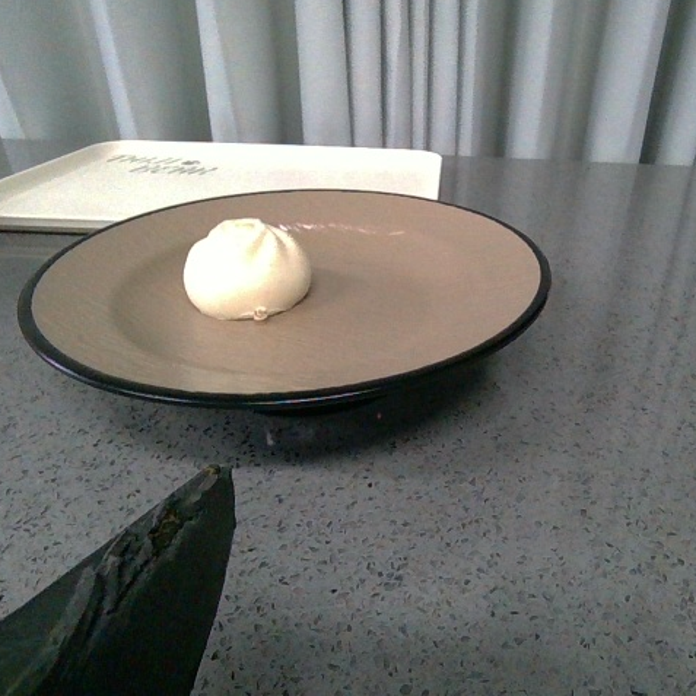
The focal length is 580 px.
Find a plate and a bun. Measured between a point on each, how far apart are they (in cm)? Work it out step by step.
Plate: pixel (425, 288), depth ≈ 29.2 cm
Bun: pixel (247, 267), depth ≈ 24.8 cm
Gap across the image ≈ 7.7 cm
Depth gap = 29.2 - 24.8 = 4.4 cm
Straight-line distance = √(gap across the image² + depth gap²) = √(7.7² + 4.4²) = 8.9 cm
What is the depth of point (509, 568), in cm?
17.5
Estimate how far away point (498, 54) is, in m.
0.648
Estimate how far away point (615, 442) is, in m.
0.228
